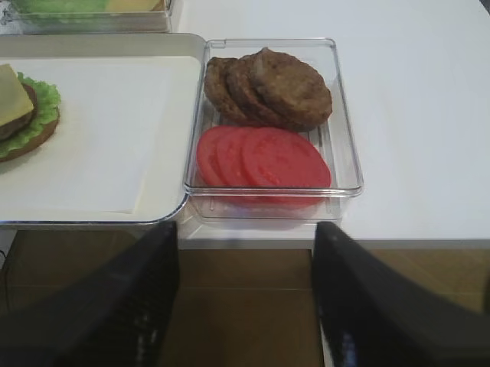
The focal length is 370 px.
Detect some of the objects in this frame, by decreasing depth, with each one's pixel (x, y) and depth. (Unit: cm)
1. clear plastic container: [32, 17]; 42.8 cm
2. white tray: [139, 91]; 41.3 cm
3. green lettuce leaf: [48, 96]; 38.0 cm
4. brown burger bun: [48, 130]; 36.2 cm
5. clear plastic container: [334, 140]; 36.1 cm
6. white paper sheet: [96, 157]; 35.5 cm
7. brown meat patty: [289, 86]; 34.9 cm
8. brown meat patty: [215, 88]; 34.3 cm
9. brown meat patty: [240, 89]; 33.5 cm
10. yellow cheese slice: [15, 102]; 33.3 cm
11. brown meat patty: [8, 130]; 32.8 cm
12. red tomato slice: [272, 157]; 31.6 cm
13. red tomato slice: [228, 148]; 31.2 cm
14. red tomato slice: [208, 168]; 30.1 cm

